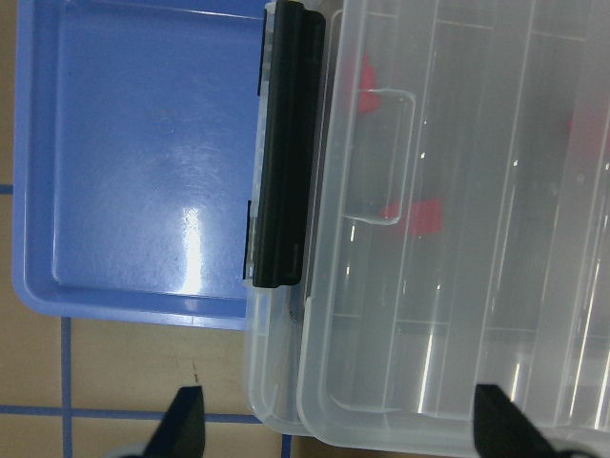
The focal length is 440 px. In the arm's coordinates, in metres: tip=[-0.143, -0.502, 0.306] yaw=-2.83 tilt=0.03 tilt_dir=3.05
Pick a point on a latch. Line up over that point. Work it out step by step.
Latch: pixel (280, 144)
Where the gripper would land: (312, 252)
Error right in the image ≈ -0.025 m
Error up in the image ≈ 0.097 m
Image right, in the arm's axes = (cos(yaw), sin(yaw)) = (cos(-2.83), sin(-2.83)) = (-0.952, -0.307)
Image up, in the arm's axes = (-sin(yaw), cos(yaw)) = (0.307, -0.952)
Move = error right × image right + error up × image up = -0.025 × (-0.952, -0.307) + 0.097 × (0.307, -0.952) = (0.054, -0.085) m
New position = tip + move = (-0.143, -0.502) + (0.054, -0.085) = (-0.089, -0.587) m
Length of the move = √(0.054² + (-0.085)²) = 0.101 m
Lined up to begin with (within 0.02 m)? 0.101 ≥ 0.02, so no
